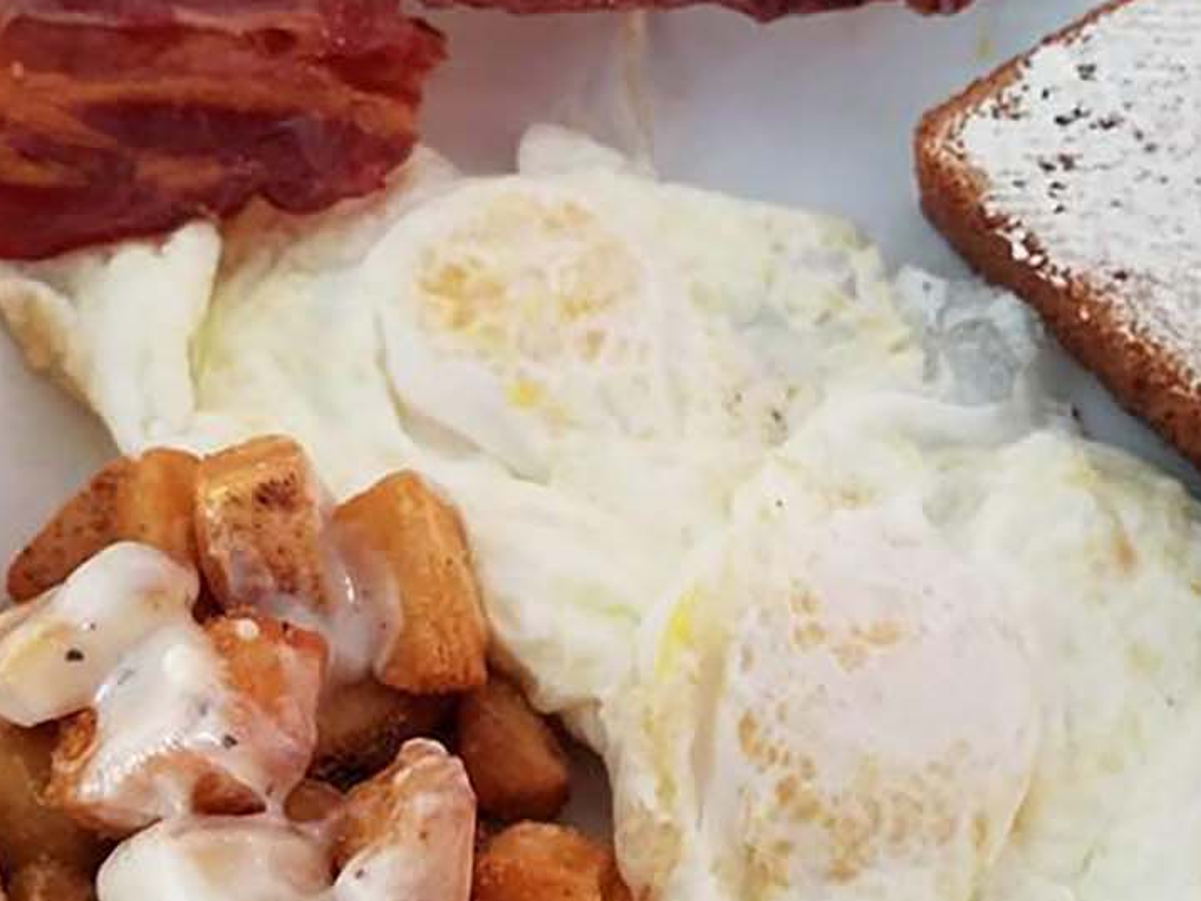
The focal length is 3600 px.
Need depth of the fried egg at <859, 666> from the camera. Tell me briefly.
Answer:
372 mm from the camera.
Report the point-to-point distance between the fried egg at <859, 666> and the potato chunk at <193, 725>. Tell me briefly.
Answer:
Close to 71 mm.
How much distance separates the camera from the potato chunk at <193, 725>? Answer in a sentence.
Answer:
It's about 346 mm away.
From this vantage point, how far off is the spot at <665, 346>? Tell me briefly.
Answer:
Roughly 401 mm.
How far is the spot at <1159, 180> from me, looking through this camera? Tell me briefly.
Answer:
416 mm, roughly.
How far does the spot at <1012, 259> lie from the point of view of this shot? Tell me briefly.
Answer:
Roughly 414 mm.
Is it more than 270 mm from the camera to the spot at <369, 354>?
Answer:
Yep
